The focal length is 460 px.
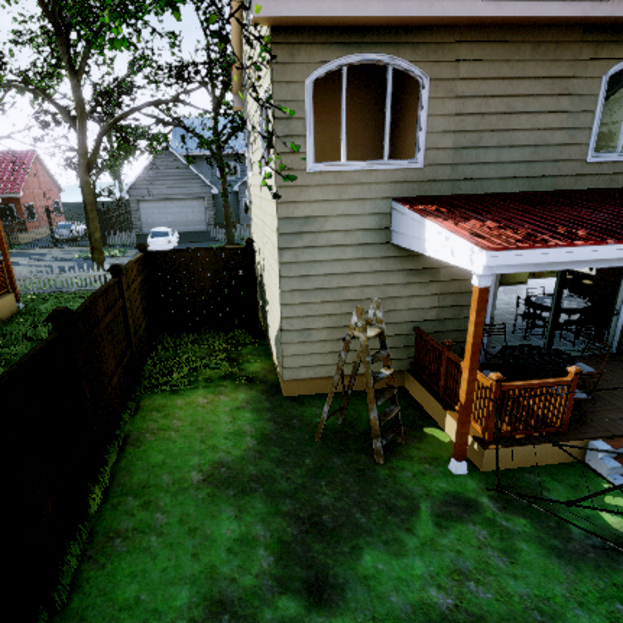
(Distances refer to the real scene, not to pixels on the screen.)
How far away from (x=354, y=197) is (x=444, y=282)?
7.75 feet

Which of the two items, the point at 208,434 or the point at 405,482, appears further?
the point at 208,434

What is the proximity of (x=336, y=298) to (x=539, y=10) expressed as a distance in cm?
515

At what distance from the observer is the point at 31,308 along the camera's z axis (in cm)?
1539

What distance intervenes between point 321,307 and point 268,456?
2979 millimetres

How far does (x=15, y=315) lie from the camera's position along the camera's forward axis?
1482cm

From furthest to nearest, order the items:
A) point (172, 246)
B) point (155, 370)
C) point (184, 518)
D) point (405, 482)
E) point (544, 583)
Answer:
point (172, 246), point (155, 370), point (405, 482), point (184, 518), point (544, 583)

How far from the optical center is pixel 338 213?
826 cm

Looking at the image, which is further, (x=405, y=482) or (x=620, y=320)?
(x=620, y=320)

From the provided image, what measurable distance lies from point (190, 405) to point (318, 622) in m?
5.21

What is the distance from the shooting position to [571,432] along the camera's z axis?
22.6 feet

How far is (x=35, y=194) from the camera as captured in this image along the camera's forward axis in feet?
129

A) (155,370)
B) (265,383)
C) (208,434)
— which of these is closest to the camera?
(208,434)

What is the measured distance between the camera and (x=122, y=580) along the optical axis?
15.0 ft

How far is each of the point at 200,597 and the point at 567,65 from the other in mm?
9557

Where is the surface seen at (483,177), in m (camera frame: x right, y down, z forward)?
(2.95, -2.27, 8.58)

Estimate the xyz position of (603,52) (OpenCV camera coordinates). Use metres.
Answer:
(4.72, -4.14, 8.44)

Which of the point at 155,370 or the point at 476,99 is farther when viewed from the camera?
the point at 155,370

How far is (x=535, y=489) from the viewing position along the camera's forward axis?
20.3ft

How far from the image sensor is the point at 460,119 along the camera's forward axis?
8267mm

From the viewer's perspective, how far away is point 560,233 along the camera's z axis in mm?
6052

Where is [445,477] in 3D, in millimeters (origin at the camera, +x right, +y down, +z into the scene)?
(1881, 2363, 6416)

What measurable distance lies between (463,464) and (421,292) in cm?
348
